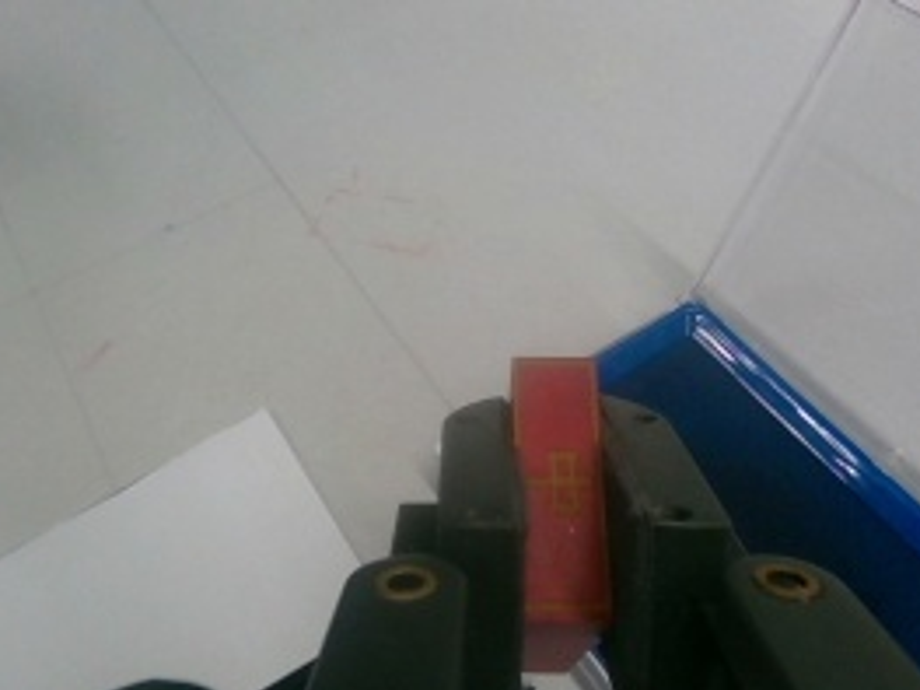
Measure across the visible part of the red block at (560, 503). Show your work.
Actual span ≈ 4.0 cm
Endpoints: (553, 357), (569, 668)
Span in pixels = √((569 − 553)² + (668 − 357)²) = 311 px
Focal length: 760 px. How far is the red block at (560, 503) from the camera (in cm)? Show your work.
Distance = focal length × actual span ÷ span in pixels = 760 × 4.0 ÷ 311 = 9.8 cm
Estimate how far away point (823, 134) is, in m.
0.270
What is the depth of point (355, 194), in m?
0.269
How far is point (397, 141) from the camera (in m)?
0.283
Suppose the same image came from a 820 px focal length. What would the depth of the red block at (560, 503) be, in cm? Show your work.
Distance = focal length × actual span ÷ span in pixels = 820 × 4.0 ÷ 311 = 10.5 cm
